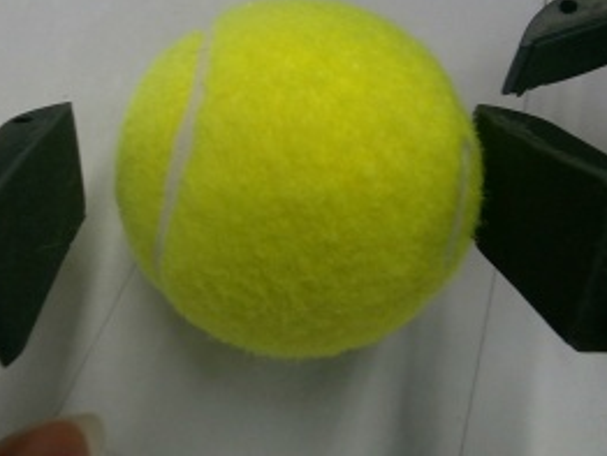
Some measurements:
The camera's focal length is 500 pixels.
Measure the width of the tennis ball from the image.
56 millimetres.
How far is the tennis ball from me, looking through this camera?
68 millimetres.
